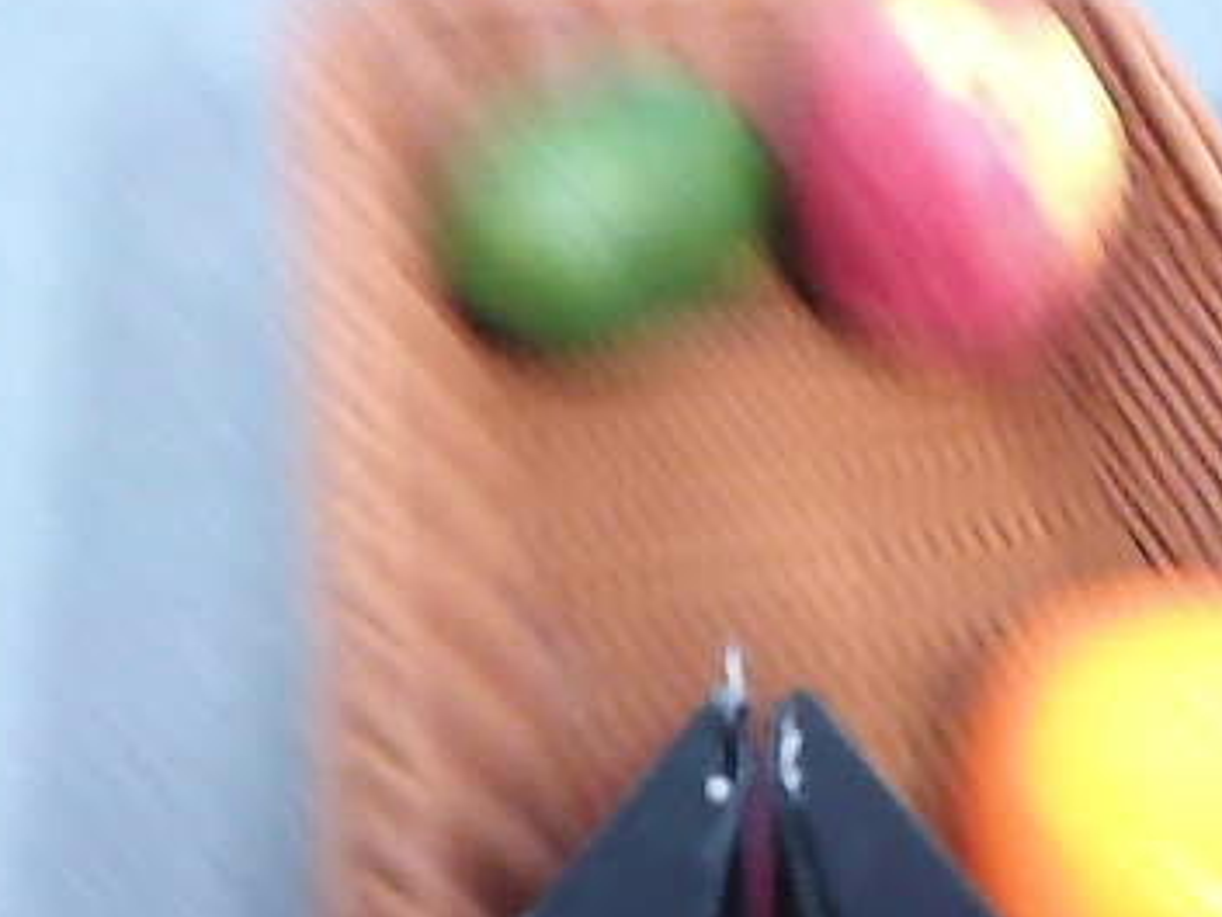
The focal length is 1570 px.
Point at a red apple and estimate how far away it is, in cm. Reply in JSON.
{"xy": [959, 161], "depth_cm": 32.2}
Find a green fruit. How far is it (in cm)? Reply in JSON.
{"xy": [602, 203], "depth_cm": 32.5}
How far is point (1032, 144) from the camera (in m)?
0.326
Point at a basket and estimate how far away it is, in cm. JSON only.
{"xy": [623, 540], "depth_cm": 32.8}
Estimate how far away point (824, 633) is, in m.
0.316
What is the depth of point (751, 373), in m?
0.366
